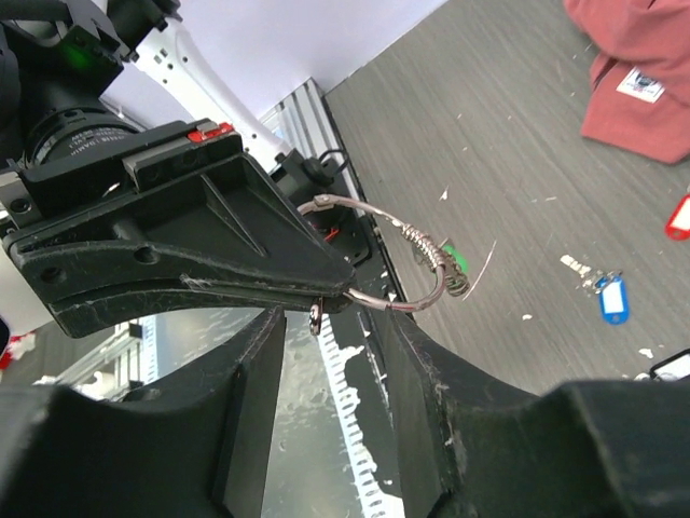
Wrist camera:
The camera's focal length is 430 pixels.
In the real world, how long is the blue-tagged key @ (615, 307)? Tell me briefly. 0.045 metres end to end.
